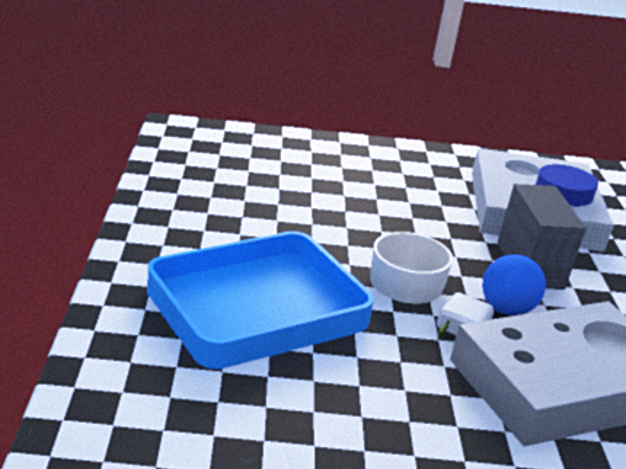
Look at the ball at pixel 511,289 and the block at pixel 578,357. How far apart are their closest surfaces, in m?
0.019

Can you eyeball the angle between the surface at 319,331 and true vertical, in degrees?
0

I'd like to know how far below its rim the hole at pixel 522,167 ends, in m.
0.007

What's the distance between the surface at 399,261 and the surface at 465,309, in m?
0.087

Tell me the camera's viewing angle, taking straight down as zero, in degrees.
61

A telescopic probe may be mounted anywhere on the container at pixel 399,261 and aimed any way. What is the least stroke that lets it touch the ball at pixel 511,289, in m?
0.024

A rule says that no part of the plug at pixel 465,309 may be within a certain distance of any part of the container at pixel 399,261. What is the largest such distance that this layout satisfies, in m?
0.014

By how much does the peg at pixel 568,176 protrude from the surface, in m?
0.015

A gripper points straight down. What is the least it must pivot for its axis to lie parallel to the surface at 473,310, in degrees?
89

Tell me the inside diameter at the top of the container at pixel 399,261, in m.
0.053

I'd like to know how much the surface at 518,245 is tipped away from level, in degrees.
90

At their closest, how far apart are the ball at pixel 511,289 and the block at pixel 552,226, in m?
0.016

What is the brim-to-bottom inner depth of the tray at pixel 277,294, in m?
0.017

